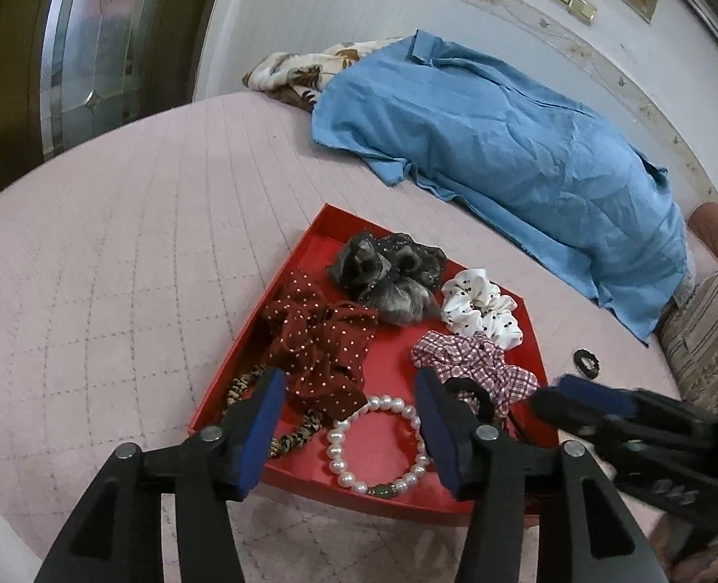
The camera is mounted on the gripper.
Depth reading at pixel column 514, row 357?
Maybe 27.4 centimetres.

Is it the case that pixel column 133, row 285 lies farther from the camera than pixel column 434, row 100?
No

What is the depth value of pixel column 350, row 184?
42.3 centimetres.

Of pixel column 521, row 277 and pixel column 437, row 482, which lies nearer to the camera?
Pixel column 437, row 482 is nearer.

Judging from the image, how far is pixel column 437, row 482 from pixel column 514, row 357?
It comes to 16.4 centimetres.

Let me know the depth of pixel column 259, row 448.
About 7.7 centimetres.

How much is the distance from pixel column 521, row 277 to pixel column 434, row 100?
Estimated: 39.1 centimetres.

